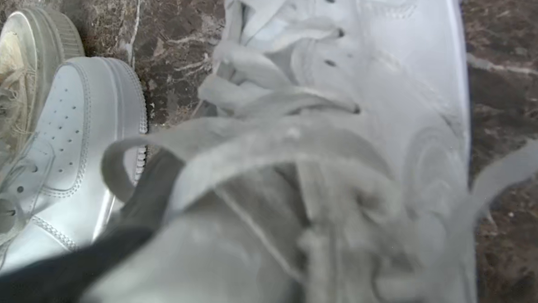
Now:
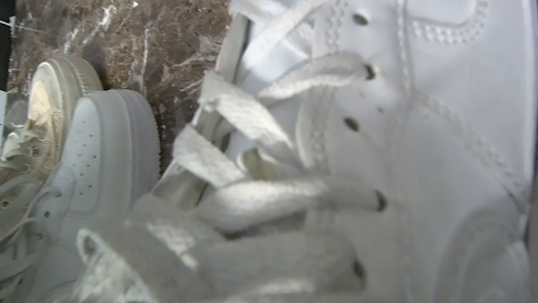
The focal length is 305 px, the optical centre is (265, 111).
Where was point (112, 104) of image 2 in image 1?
[99, 74]
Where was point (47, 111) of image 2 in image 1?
[19, 68]
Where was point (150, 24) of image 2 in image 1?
out of view
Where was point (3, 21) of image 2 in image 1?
out of view
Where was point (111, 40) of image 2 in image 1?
out of view
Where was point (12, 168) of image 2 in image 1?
out of view
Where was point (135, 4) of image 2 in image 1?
out of view
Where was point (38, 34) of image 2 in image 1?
out of view
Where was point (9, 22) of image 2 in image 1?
out of view
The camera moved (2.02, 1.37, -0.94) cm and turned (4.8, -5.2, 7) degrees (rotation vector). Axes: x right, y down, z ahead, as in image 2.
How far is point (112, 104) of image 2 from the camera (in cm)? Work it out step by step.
In image 1: (99, 74)
Lens distortion: small
With the camera's turn undone = (99, 74) rotated by (-4.8, 5.2, -7) degrees = (132, 119)
Shift in x = 132 - 112 = 20 px
Pixels from centre = 132 - 265 = -133 px
Depth = (focal length × move right - pixels from centre × move ahead) / shift = (305 × 2.02 - (-133) × (-0.94)) / 20 = (616.1 - 125.02) / 20 = 491.08 / 20 = 24.6 cm
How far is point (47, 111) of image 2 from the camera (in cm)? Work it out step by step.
In image 1: (19, 68)
Lens distortion: small
With the camera's turn undone = (19, 68) rotated by (-4.8, 5.2, -7) degrees = (61, 122)
Shift in x = 61 - 47 = 14 px
Pixels from centre = 61 - 265 = -204 px
Depth = (focal length × move right - pixels from centre × move ahead) / shift = (305 × 2.02 - (-204) × (-0.94)) / 14 = (616.1 - 191.76) / 14 = 424.34 / 14 = 30.3 cm
